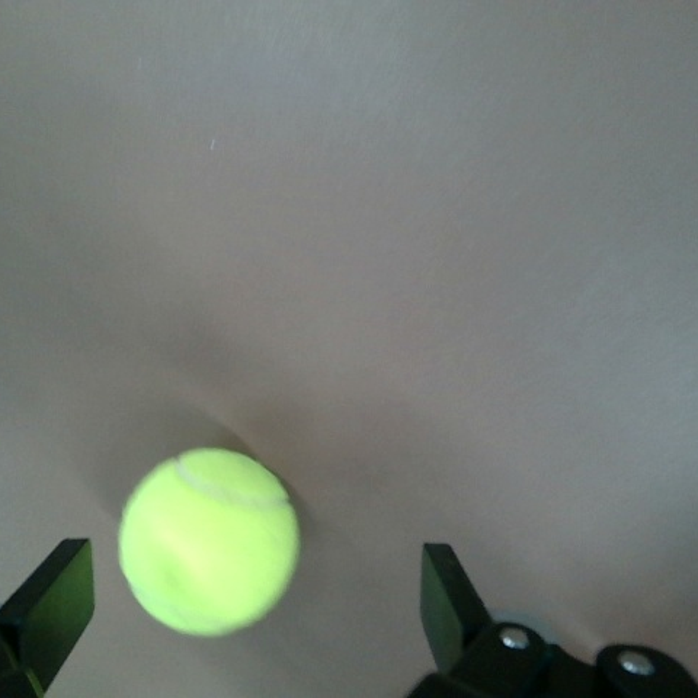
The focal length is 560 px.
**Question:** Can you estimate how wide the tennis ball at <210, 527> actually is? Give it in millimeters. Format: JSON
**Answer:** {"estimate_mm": 64}

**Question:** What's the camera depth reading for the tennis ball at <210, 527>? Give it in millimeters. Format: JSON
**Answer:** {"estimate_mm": 189}

